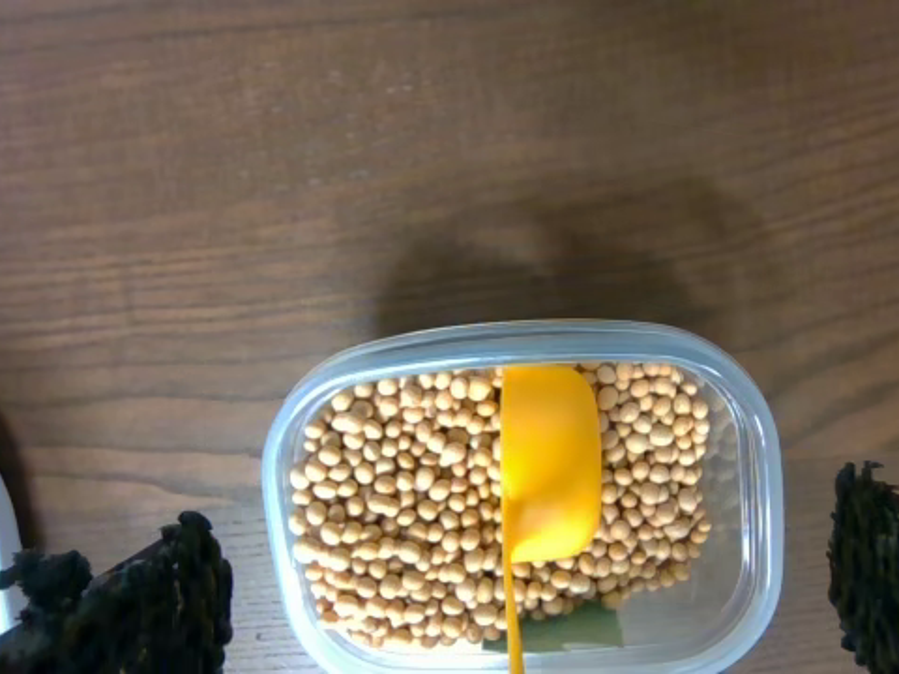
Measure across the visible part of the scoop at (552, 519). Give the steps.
Physical size: about 3.2 cm
Endpoints: (502, 519), (600, 519)
Size in the image = 600 - 502 = 98 px
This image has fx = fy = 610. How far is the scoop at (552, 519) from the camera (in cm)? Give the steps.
Distance = focal length * physical size / size in the image = 610 * 3.2 / 98 = 19.9 cm
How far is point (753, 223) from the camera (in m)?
0.24
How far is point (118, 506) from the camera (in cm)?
27.5
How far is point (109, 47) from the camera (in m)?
0.24
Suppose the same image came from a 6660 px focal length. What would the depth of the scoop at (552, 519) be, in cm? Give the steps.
Distance = focal length * physical size / size in the image = 6660 * 3.2 / 98 = 217.5 cm
